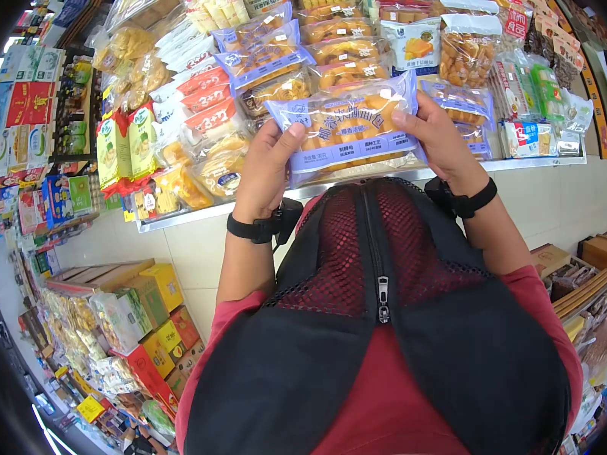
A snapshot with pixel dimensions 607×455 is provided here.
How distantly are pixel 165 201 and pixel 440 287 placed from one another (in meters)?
0.654

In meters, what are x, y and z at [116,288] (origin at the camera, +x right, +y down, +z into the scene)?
(-1.259, 0.417, 1.157)

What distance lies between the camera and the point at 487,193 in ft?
0.758

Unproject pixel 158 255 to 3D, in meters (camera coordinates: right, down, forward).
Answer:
(-1.129, 0.219, 1.551)

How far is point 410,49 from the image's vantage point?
377 millimetres

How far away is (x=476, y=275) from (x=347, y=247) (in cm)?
14.2

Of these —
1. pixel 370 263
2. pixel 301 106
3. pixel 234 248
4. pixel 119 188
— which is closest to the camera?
pixel 370 263

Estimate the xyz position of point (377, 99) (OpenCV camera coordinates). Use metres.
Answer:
(0.090, -0.157, 0.245)

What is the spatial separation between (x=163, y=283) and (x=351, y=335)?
1679 mm

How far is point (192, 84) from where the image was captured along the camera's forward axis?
0.430 meters

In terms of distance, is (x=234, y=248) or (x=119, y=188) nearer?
(x=234, y=248)

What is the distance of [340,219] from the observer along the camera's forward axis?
28.1 cm

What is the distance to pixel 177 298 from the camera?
1.524 metres

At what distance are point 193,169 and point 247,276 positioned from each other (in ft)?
1.112

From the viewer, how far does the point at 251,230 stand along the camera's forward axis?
11.76 inches

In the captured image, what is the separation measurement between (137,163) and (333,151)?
0.567 meters

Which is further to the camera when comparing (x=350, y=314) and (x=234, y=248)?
(x=234, y=248)

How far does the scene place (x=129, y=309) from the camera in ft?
3.552

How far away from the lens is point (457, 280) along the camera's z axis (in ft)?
0.594

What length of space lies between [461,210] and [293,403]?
29.8cm

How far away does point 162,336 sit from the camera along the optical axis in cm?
129.4

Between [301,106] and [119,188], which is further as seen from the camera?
[119,188]

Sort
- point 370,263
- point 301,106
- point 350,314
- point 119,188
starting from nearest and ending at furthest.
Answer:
point 350,314 < point 370,263 < point 301,106 < point 119,188
